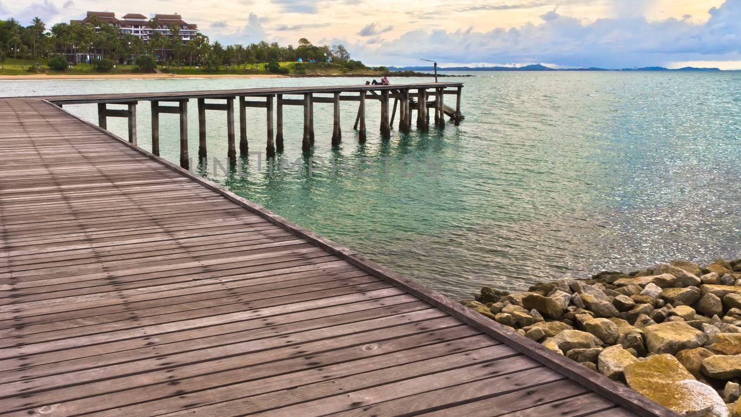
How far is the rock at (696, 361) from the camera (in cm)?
540.6
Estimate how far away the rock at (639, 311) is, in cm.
709.0
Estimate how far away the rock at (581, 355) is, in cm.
548.0
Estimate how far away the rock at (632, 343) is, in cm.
604.7
